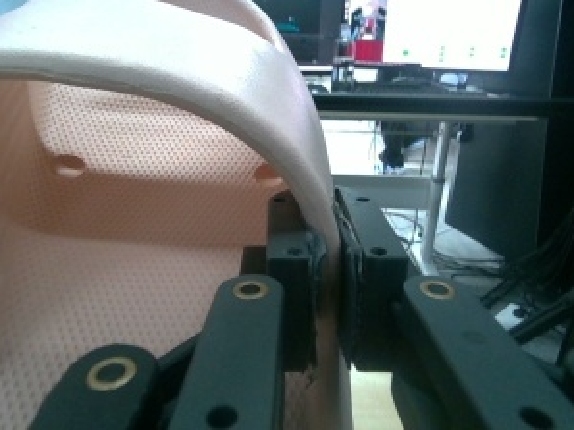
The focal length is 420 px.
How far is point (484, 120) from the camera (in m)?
0.992
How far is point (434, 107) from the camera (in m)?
0.961
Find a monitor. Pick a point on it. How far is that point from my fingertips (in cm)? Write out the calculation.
Where the fingertips would meet: pixel (315, 230), depth ≈ 11.2 cm
Monitor: pixel (432, 16), depth ≈ 144.8 cm
Forward = object depth - fingertip depth = 144.8 - 11.2 = 133.6 cm
Right of the fingertips ≈ 51.7 cm
Down from the fingertips ≈ -64.6 cm
Straight-line distance = sqrt(forward^2 + right^2 + down^2) = sqrt(133.6^2 + 51.7^2 + (-64.6)^2) = 157.1 cm
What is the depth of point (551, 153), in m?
1.234
